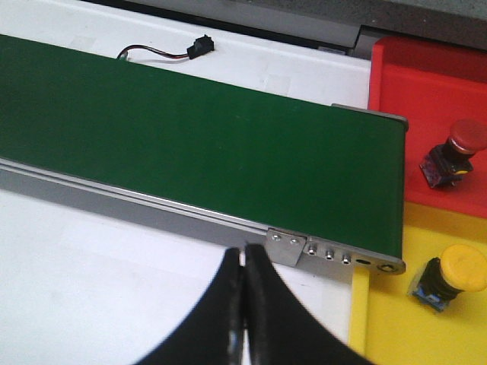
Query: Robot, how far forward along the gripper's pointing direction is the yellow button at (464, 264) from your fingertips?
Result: 15.5 cm
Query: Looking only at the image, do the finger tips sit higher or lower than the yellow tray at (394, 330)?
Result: higher
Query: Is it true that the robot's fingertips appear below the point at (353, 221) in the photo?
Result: yes
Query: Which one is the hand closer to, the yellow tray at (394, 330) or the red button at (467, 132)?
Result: the yellow tray
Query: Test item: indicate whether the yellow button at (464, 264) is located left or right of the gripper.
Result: right
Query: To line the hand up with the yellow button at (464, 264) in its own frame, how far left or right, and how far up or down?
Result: right 17.0 cm / down 9.9 cm
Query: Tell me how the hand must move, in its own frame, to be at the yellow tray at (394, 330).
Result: right 13.2 cm / down 17.8 cm / forward 16.9 cm
